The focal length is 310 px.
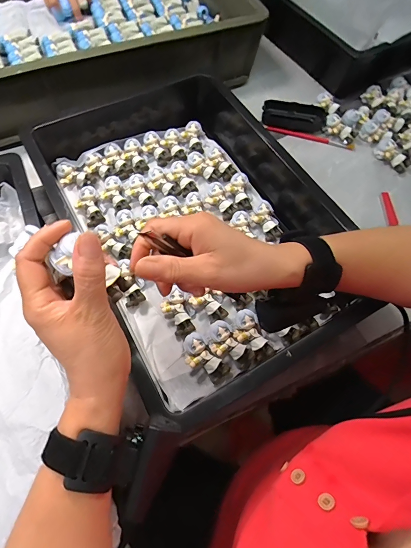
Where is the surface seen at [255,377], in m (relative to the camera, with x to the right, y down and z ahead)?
(0.046, 0.095, 0.294)

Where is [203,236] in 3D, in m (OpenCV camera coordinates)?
(-0.002, -0.030, 0.245)

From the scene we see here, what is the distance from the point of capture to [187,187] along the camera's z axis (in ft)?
1.565

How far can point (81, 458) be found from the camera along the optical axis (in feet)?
0.648

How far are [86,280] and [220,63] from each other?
20.13 inches

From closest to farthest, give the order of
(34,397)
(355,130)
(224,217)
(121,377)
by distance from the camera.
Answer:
1. (121,377)
2. (34,397)
3. (224,217)
4. (355,130)

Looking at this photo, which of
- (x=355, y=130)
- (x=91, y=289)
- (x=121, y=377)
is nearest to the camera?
(x=91, y=289)

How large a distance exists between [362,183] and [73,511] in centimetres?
53.7

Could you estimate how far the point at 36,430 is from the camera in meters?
0.286

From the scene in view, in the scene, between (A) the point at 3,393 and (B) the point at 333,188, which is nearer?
(A) the point at 3,393

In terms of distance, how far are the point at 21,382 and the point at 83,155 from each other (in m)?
0.331

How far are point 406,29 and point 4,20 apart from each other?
74.3 centimetres

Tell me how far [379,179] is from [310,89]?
22.5 cm

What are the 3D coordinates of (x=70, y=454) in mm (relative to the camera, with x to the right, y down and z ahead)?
(-86, 114, 197)

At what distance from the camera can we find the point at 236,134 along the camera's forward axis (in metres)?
0.540

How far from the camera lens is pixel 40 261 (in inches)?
8.47

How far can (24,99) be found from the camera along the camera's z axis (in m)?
0.473

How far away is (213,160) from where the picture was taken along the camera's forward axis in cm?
49.3

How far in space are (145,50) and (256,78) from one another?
0.714ft

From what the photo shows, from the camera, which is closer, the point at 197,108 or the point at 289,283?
the point at 289,283

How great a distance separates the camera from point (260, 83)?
1.932 ft

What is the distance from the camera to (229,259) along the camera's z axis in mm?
242

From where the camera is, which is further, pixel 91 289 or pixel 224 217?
pixel 224 217
